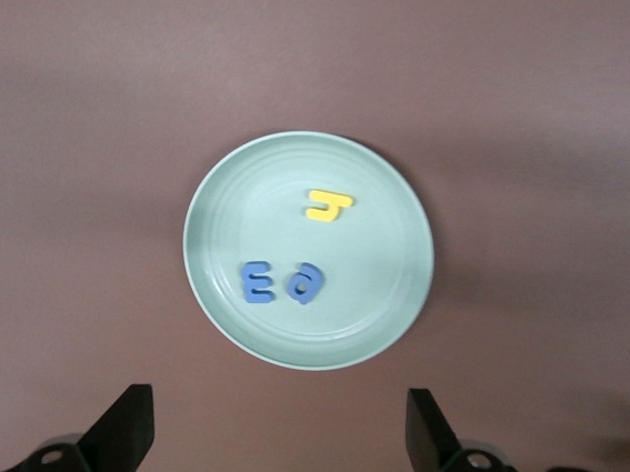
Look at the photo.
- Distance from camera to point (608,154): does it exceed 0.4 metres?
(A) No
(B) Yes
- A
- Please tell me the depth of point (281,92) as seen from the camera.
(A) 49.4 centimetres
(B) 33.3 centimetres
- B
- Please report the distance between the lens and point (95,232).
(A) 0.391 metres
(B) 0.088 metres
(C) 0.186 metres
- A
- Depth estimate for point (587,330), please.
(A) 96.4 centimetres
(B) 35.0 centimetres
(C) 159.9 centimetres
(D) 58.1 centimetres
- B
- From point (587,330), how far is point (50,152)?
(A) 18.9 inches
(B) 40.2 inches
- A
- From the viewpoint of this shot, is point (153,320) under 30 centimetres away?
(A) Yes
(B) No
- B
